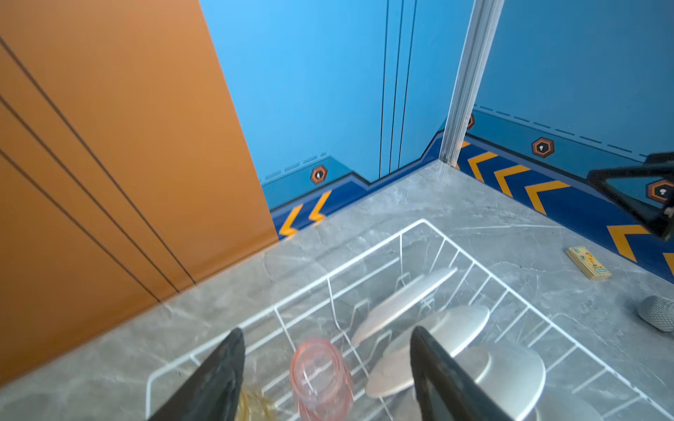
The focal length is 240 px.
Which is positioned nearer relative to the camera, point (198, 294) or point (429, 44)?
point (198, 294)

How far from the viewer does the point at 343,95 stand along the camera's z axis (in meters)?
0.487

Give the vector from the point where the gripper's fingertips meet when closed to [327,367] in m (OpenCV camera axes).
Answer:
(0.000, 0.122, 0.179)

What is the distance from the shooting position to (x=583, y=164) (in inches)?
19.89

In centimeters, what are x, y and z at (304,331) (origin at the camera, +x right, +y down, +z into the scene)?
(-4.2, 20.5, 41.5)

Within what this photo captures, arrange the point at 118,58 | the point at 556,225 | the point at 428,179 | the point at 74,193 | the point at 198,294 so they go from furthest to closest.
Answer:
the point at 428,179 > the point at 556,225 > the point at 198,294 > the point at 74,193 > the point at 118,58

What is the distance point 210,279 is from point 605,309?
2.368ft

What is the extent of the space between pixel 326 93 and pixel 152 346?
0.540m

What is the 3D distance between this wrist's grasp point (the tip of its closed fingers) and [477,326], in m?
0.220

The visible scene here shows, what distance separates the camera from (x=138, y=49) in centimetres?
30.1

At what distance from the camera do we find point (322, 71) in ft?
1.440

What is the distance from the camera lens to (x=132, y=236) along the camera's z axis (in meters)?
0.408

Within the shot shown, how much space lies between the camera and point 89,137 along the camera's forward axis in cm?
31.8

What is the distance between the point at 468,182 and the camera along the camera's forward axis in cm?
65.2

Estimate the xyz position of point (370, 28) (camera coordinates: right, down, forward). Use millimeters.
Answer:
(79, -312, 443)

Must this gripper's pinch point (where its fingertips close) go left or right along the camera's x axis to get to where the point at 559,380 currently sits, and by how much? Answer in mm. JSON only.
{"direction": "right", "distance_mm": 327}

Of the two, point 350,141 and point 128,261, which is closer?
point 128,261

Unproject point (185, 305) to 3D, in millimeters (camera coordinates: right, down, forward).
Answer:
(-286, 184, 472)

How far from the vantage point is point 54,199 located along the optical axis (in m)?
0.330

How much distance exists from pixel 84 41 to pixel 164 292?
1.369 feet

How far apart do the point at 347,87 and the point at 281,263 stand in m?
0.375

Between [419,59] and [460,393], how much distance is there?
2.044ft

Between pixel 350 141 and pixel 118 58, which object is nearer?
pixel 118 58

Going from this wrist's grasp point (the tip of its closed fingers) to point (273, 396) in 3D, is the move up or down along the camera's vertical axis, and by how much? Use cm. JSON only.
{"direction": "down", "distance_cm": 21.5}

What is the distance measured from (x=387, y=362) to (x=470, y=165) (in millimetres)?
650

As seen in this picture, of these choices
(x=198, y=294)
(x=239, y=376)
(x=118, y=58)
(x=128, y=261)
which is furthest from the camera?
(x=198, y=294)

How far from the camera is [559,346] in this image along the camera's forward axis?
1.182 feet
